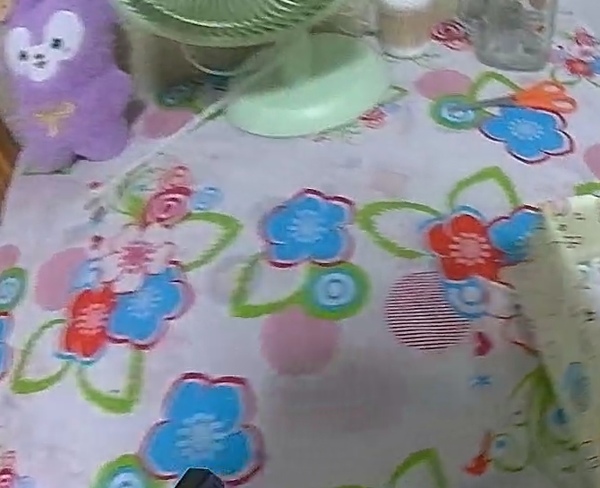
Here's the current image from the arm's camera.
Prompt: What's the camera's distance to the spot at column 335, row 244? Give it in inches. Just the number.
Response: 16.5

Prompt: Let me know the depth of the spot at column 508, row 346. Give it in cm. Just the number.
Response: 33.5

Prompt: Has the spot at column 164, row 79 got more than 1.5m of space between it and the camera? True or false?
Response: false

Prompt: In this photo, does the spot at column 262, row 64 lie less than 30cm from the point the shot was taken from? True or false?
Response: false

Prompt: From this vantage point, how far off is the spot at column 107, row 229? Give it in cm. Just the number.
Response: 48.9

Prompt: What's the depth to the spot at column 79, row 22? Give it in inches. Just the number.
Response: 19.1

